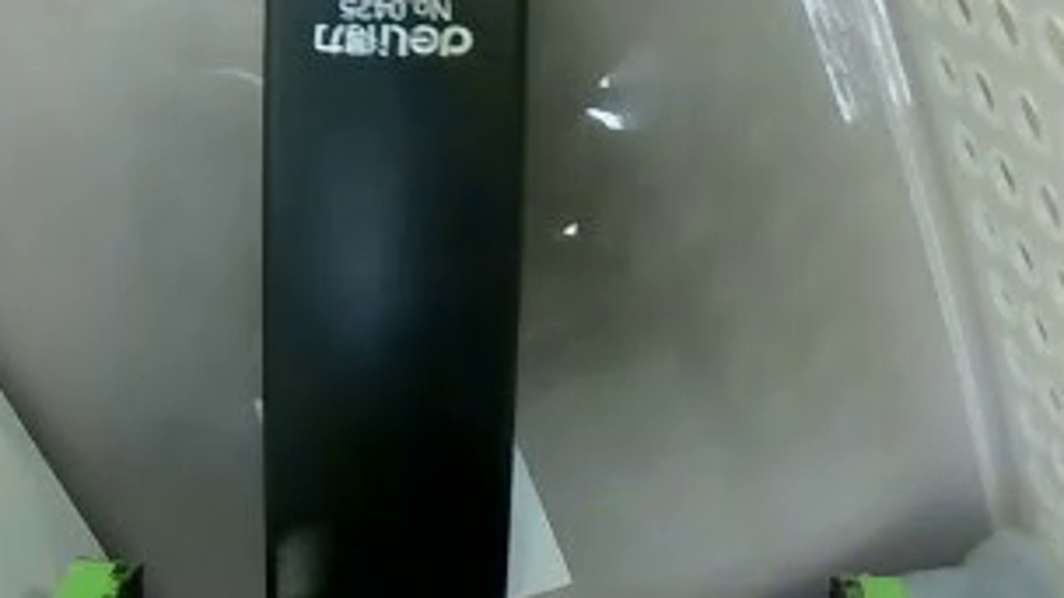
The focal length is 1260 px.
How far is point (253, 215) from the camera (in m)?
0.183
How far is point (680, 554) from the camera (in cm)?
20.3
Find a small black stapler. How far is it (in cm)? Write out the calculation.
Pixel: (390, 361)
Endpoints: (263, 345), (515, 348)
Apparent size = √((515 - 263)² + (348 - 345)²) = 252 px
Physical size ≈ 2.9 cm
Depth = focal length · physical size / apparent size = 1260 · 2.9 / 252 = 14.5 cm
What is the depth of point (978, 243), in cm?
17.0
